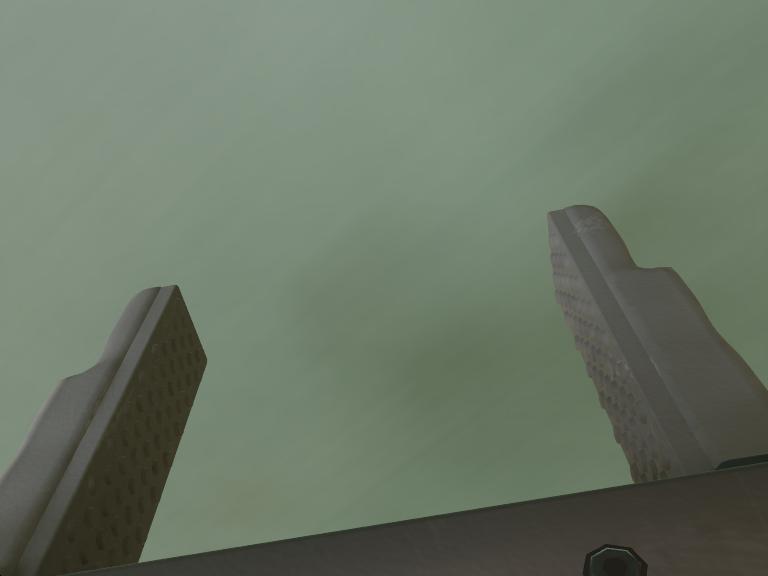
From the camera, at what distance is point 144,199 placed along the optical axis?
227mm

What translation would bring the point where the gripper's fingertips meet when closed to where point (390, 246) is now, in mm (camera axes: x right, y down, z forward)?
(5, -13, 81)

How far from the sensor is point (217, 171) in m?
0.223

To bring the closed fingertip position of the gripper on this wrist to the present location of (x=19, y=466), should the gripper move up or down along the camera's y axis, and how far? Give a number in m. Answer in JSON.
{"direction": "down", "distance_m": 0.025}

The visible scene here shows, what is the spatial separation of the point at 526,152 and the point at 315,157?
6.3 cm

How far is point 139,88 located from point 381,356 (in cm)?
11.4

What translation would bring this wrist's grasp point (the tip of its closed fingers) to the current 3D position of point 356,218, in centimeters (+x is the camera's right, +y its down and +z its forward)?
(-0.5, -2.2, 7.7)

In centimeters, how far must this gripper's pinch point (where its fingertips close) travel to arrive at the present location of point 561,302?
3.9

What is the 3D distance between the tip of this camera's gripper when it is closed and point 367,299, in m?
0.089

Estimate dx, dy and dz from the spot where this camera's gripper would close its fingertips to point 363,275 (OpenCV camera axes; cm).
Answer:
(-0.3, -0.4, 8.5)

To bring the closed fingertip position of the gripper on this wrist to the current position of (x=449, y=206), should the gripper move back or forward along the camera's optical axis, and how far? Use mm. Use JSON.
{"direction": "forward", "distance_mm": 75}

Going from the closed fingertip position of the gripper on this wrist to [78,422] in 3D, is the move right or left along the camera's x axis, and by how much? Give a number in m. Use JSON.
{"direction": "left", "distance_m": 0.043}

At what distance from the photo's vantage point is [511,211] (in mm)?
228

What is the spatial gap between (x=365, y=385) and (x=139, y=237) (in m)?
0.090

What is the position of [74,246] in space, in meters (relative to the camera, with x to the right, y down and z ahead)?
(-0.098, -0.013, 0.234)

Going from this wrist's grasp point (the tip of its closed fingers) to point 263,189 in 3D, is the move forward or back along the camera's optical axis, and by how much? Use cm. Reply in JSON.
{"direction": "forward", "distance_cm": 7.3}

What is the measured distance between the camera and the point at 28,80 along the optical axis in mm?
211

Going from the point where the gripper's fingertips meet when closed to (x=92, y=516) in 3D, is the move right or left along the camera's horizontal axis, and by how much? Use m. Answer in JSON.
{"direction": "left", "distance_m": 0.037}

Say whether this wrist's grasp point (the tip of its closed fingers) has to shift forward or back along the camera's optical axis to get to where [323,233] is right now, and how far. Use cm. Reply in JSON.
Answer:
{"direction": "forward", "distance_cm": 7.9}

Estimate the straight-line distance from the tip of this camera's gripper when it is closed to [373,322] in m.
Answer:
0.094
